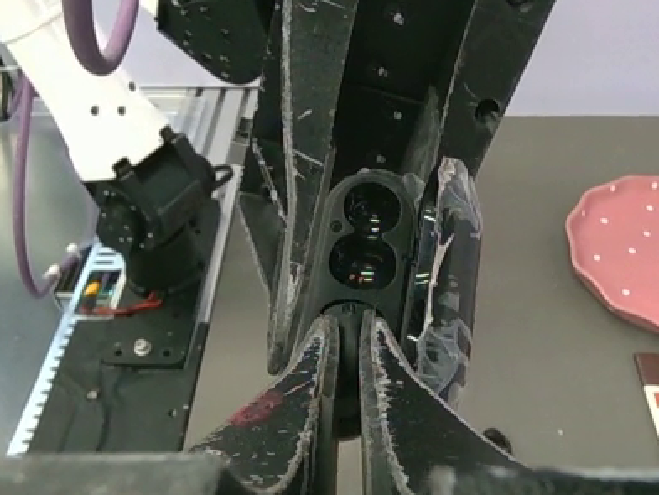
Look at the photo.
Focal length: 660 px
Prompt: Measure how far pixel 62,448 and pixel 629,281 are from each other.
[A] 0.705 m
[B] 0.486 m
Response: B

Prompt: What's the camera's distance to pixel 76,119?
[A] 0.960 m
[B] 1.947 m
[C] 0.473 m
Response: C

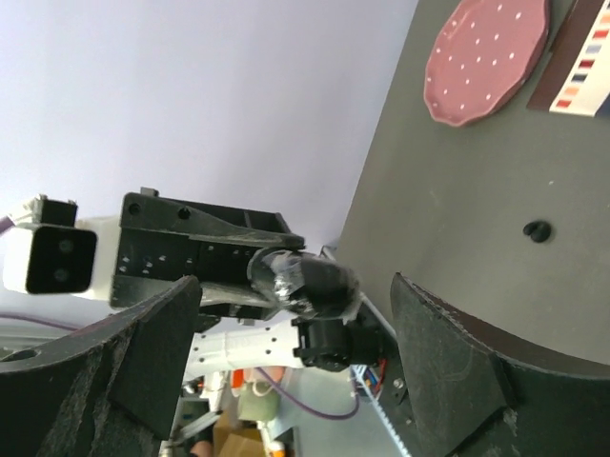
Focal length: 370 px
Prompt: Measure how far pixel 326,223 and pixel 199,244 are from each other.
[A] 1.730 m
[B] 1.034 m
[C] 0.619 m
[D] 0.370 m
Response: C

Prompt: What's the camera's distance to pixel 410,296?
[A] 0.121 m
[B] 1.274 m
[C] 0.581 m
[D] 0.265 m
Response: A

